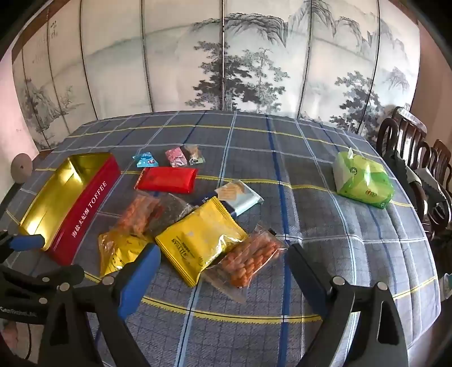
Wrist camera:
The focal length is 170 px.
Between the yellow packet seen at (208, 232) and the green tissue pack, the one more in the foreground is the yellow packet.
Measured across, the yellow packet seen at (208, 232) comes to six centimetres.
